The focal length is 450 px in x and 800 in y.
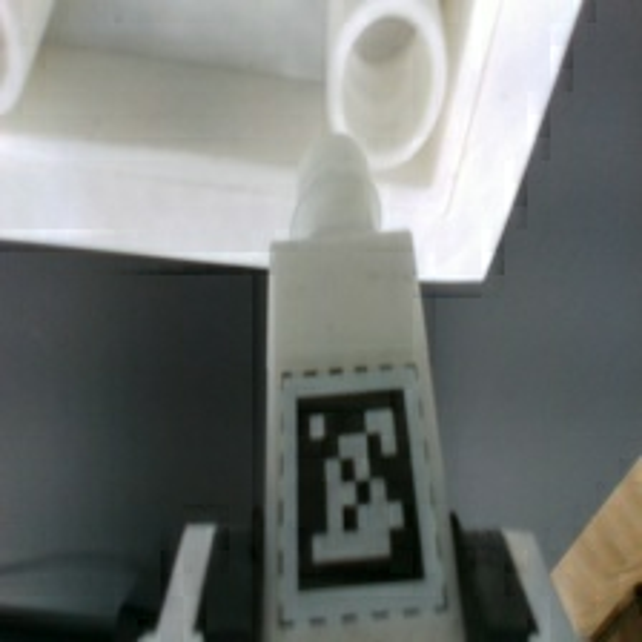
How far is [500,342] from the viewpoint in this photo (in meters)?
0.226

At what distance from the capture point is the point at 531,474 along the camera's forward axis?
28.9cm

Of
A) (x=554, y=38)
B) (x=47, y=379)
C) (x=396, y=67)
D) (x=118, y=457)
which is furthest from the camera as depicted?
(x=118, y=457)

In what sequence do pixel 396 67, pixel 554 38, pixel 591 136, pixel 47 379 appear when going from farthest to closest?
pixel 47 379 > pixel 591 136 > pixel 396 67 > pixel 554 38

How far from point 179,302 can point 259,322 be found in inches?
1.47

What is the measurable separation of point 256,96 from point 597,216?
14.2cm

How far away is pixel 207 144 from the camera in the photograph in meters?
0.139

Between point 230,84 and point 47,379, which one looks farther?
point 47,379

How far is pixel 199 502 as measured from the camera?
303 millimetres

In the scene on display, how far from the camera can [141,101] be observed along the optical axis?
0.467ft

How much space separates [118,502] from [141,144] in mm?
209

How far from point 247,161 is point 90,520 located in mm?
245

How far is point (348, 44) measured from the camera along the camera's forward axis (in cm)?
12.3

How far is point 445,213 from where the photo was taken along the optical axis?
0.150 meters

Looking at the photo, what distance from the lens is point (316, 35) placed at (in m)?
0.148

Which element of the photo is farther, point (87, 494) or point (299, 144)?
point (87, 494)

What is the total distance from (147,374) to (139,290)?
0.039m

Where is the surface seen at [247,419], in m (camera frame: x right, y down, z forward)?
(-0.044, 0.033, 0.257)

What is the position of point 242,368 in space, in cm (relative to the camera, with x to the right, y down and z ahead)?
(-4.3, 1.5, 23.4)

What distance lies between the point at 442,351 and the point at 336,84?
0.409 ft

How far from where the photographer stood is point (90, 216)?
0.483 feet

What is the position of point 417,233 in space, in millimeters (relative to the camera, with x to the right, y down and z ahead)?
(31, -16, 153)

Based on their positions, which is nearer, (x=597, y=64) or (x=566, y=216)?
(x=597, y=64)
